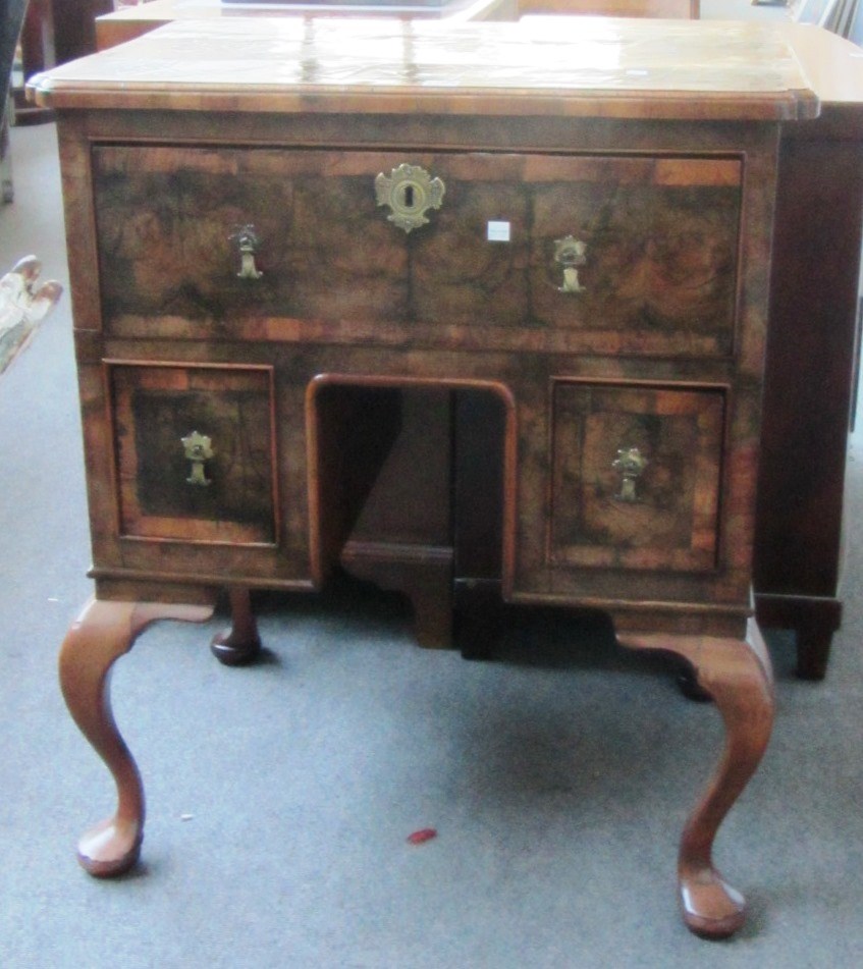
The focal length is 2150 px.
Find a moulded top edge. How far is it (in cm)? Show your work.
Position in the image: (444, 66)
Opposite edges: (35, 78), (799, 66)
Size in the image = sqrt((799 - 35)^2 + (78 - 66)^2) = 764 px
Actual size ≈ 75.5 cm
Distance = focal length * actual size / size in the image = 2150 * 75.5 / 764 = 212.5 cm
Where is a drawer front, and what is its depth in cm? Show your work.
Position in the image: (434, 268)
Opposite edges: (98, 237), (735, 258)
Size in the image = sqrt((735 - 98)^2 + (258 - 237)^2) = 637 px
Actual size ≈ 61.6 cm
Distance = focal length * actual size / size in the image = 2150 * 61.6 / 637 = 207.9 cm
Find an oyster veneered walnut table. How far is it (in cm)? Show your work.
Position in the image: (430, 282)
Opposite edges: (73, 275), (758, 375)
Size in the image = sqrt((758 - 73)^2 + (375 - 275)^2) = 692 px
Actual size ≈ 68.0 cm
Distance = focal length * actual size / size in the image = 2150 * 68.0 / 692 = 211.3 cm
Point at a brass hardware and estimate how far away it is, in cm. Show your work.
Position in the image: (409, 195)
Opposite edges: (375, 182), (440, 205)
Size in the image = sqrt((440 - 375)^2 + (205 - 182)^2) = 69 px
Actual size ≈ 6.6 cm
Distance = focal length * actual size / size in the image = 2150 * 6.6 / 69 = 205.7 cm
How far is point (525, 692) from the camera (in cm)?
271.7
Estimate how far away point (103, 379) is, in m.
2.16
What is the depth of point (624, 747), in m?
2.58
